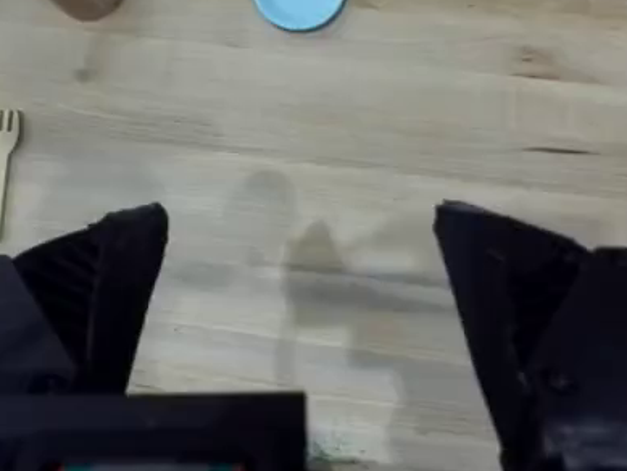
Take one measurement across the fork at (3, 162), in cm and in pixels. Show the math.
True size ≈ 10.6 cm
Endpoints: (0, 233), (6, 111)
Apparent size = √((6 - 0)² + (233 - 111)²) = 122 px
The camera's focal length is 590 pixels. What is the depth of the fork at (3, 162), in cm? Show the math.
Distance = focal length × true size / apparent size = 590 × 10.6 / 122 = 51.3 cm
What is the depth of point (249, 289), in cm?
48.3
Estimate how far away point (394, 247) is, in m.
0.479
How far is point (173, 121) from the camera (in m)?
0.502
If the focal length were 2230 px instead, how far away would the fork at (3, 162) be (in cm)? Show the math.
Distance = focal length × true size / apparent size = 2230 × 10.6 / 122 = 193.8 cm
